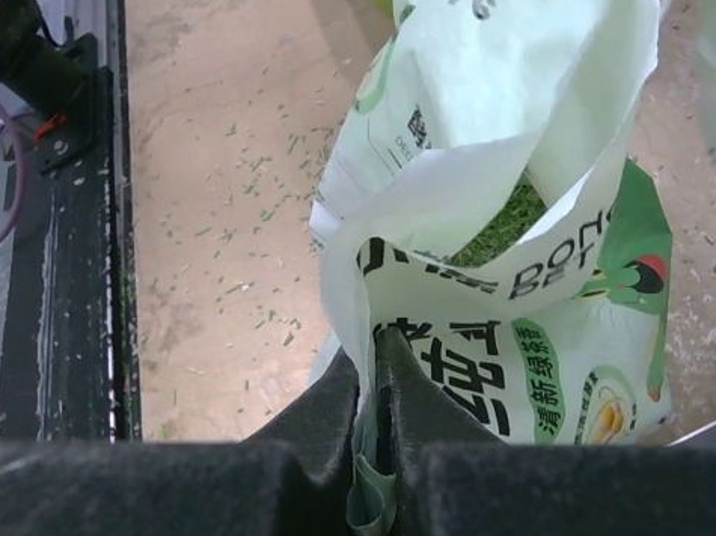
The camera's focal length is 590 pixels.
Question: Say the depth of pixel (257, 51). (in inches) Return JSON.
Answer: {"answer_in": 22.1}

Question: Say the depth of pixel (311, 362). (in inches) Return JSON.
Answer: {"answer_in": 14.8}

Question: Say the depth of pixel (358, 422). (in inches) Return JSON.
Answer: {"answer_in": 3.5}

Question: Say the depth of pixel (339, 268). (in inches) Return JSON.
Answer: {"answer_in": 4.5}

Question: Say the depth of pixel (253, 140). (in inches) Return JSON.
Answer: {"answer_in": 19.8}

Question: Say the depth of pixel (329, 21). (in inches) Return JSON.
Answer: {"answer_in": 21.0}

